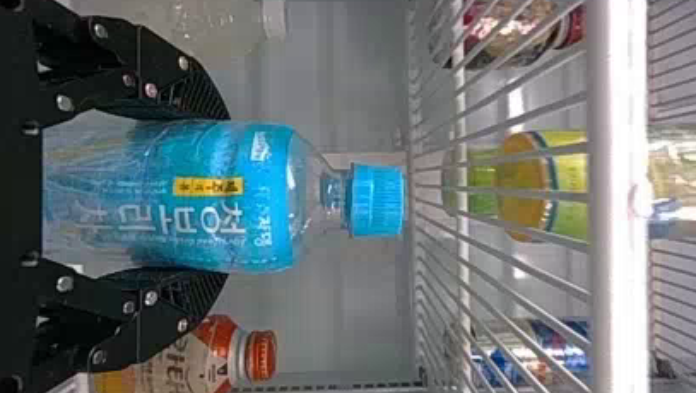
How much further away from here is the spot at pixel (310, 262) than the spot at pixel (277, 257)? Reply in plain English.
The spot at pixel (310, 262) sits 31 cm further back.
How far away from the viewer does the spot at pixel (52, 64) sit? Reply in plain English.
Approximately 11 cm.
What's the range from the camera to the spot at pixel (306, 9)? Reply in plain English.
Maybe 44 cm.
